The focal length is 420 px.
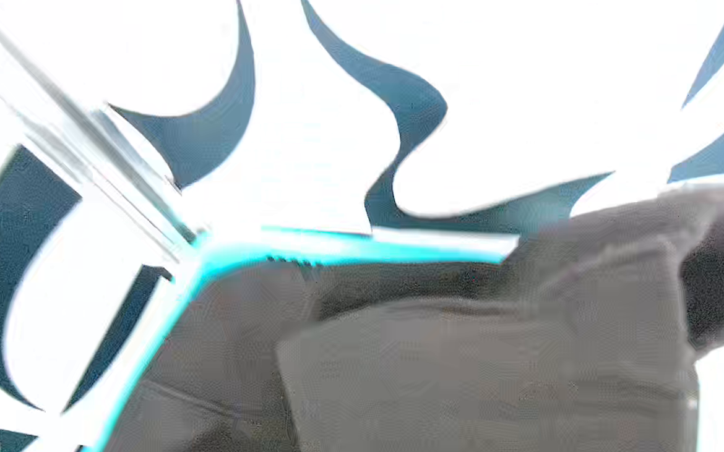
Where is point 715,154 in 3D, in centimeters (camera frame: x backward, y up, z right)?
(-19.1, 3.4, 17.8)

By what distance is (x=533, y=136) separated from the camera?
0.693 ft

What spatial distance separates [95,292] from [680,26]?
1.178ft

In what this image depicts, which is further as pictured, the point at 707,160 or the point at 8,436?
the point at 8,436

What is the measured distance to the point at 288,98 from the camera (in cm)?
23.4

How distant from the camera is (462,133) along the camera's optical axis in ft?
0.726

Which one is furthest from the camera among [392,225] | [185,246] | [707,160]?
[185,246]

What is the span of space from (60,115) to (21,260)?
8.1 cm

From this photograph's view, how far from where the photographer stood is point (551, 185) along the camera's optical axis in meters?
0.233

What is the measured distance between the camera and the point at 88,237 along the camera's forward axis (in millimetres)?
301

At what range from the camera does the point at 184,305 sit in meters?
0.321

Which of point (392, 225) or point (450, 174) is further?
point (392, 225)

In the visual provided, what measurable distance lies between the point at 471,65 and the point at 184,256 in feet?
0.883

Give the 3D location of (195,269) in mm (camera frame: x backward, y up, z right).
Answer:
(-340, -33, -126)

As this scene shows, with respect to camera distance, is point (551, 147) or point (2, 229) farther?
point (2, 229)

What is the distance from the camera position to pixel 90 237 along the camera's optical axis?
0.995 ft

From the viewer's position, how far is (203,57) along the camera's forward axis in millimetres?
227

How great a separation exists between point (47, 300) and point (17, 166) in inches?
2.95

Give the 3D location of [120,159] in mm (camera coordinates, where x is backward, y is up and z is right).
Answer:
(-296, 39, -153)

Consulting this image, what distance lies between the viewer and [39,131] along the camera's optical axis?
26.4 cm

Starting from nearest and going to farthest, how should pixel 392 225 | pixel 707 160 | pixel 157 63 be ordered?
1. pixel 707 160
2. pixel 157 63
3. pixel 392 225

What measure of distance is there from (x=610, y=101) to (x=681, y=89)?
2.8 cm

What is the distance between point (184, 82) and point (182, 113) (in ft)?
0.077
